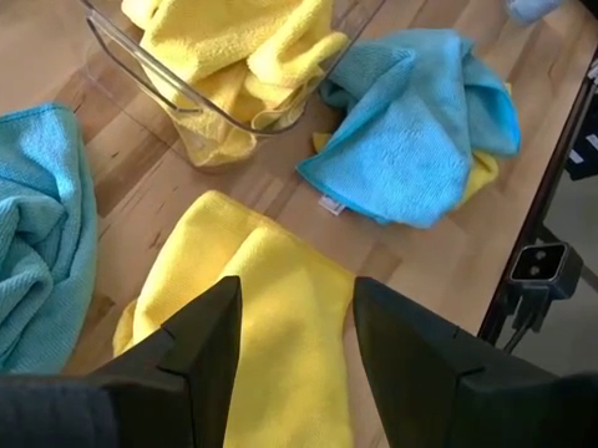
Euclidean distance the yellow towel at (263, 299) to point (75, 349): 127 millimeters
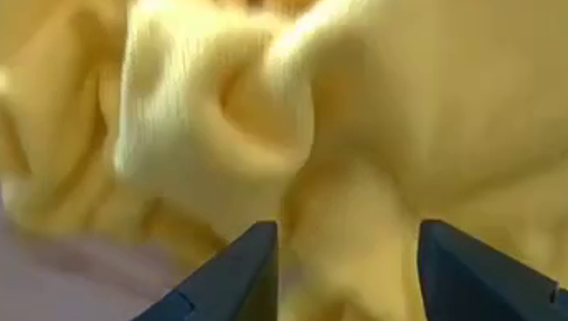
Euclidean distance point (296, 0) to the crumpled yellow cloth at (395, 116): 53 millimeters
